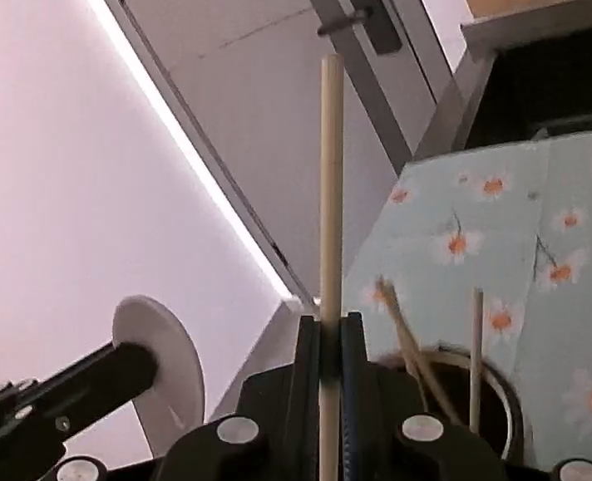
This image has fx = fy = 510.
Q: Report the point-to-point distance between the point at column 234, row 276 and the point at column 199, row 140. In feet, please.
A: 1.7 ft
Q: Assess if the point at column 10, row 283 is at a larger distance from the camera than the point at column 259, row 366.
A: no
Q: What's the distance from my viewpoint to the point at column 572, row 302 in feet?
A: 1.3 ft
